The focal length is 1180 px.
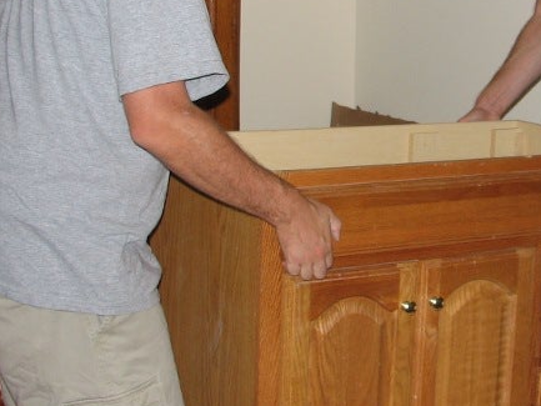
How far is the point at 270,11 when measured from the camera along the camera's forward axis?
11.4ft

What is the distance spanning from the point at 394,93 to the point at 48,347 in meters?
1.88

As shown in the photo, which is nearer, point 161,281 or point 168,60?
point 168,60

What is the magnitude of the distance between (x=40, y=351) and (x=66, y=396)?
0.08 metres

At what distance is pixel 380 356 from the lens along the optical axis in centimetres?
197

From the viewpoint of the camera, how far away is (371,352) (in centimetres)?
196

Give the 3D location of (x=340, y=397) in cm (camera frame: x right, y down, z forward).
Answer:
(12, 32, 194)

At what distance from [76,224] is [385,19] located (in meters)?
1.90

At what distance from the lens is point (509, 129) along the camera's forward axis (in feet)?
8.40

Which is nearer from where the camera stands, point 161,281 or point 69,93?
point 69,93

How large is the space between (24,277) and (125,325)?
17 centimetres

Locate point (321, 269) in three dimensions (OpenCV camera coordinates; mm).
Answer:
(80, 103, 1829)

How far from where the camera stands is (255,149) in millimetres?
2330

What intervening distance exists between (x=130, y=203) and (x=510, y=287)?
0.72 metres

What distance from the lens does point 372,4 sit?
351 centimetres

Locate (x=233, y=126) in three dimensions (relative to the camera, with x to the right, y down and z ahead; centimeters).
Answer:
(-9, -19, 299)

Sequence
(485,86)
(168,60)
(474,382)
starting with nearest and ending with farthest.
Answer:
1. (168,60)
2. (474,382)
3. (485,86)

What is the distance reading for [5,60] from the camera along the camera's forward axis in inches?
69.1

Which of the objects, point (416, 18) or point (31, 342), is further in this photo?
point (416, 18)

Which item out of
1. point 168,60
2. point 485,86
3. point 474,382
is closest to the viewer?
point 168,60

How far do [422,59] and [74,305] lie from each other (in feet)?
5.89

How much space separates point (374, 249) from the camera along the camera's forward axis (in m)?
1.92

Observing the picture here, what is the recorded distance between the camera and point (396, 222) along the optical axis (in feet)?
6.34
